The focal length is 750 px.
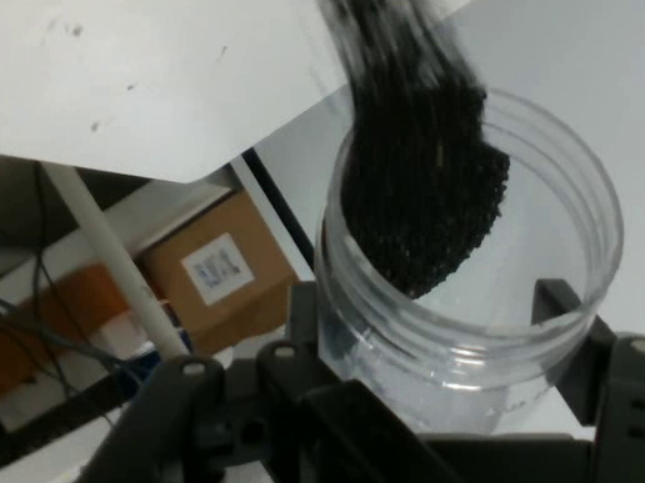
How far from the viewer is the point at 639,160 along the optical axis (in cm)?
84.6

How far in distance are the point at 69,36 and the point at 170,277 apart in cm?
99.0

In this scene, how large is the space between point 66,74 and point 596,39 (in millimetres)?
623

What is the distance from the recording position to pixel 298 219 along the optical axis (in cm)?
93.5

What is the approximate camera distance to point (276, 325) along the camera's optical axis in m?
1.311

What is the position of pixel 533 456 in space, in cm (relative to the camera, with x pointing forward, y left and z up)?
(11.5, -3.1, -3.2)

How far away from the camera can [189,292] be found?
1351 millimetres

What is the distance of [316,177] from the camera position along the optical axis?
0.932 metres

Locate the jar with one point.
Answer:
(423, 357)

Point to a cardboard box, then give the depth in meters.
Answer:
(218,265), 1.332 meters

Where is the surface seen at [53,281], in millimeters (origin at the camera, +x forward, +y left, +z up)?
(1195, 425, -63)

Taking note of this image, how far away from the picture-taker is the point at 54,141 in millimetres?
499

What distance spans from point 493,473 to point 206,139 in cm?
59.3

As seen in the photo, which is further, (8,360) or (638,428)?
(8,360)

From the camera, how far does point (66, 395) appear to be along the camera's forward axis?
1.279 metres

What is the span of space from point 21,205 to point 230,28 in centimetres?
105.8

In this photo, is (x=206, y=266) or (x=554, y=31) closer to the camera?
(x=554, y=31)

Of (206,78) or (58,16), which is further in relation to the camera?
(206,78)

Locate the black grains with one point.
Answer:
(421, 189)

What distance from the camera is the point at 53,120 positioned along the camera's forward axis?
0.468 metres
